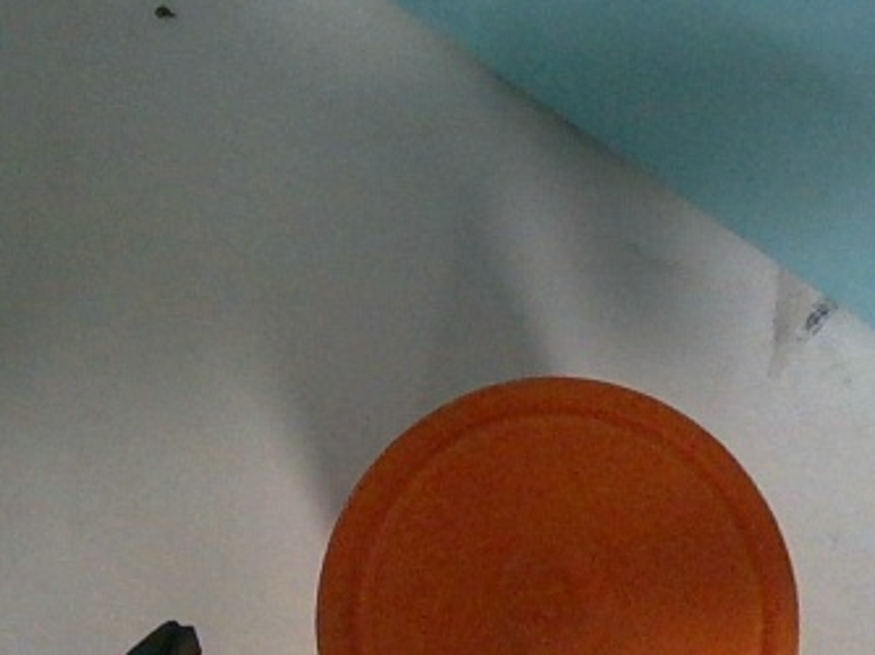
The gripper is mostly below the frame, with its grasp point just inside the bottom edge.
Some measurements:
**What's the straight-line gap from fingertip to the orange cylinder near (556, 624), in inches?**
0.1in

